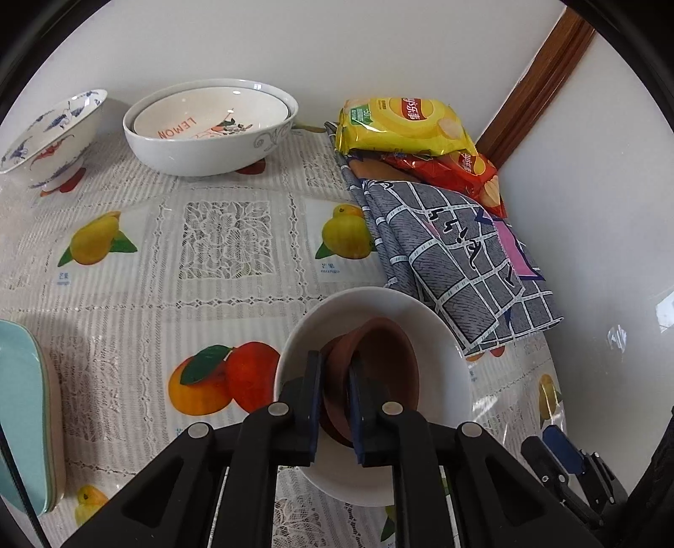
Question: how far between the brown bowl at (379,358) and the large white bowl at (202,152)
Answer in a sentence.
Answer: The Euclidean distance from the brown bowl at (379,358) to the large white bowl at (202,152) measures 20.7 centimetres.

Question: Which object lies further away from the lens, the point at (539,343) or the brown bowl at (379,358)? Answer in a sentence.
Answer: Between the point at (539,343) and the brown bowl at (379,358), the greater distance from the camera belongs to the point at (539,343).

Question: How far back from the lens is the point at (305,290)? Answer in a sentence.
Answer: From the lens, the point at (305,290) is about 20.6 centimetres away.

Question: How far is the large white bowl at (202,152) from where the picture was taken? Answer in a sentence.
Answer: The z-distance from the camera to the large white bowl at (202,152) is 17.4 centimetres.

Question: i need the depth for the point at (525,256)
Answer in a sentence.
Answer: In camera coordinates, the point at (525,256) has a depth of 29.4 centimetres.

